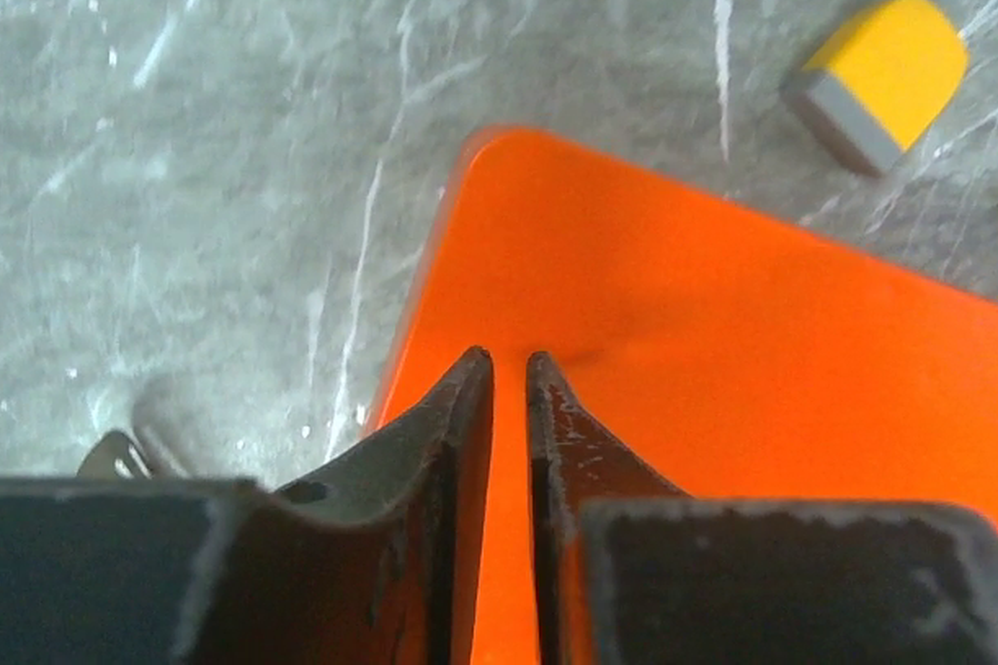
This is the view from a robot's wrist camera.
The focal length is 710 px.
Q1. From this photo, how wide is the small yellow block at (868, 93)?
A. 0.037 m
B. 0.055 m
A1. B

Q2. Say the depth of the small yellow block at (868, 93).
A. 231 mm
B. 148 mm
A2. A

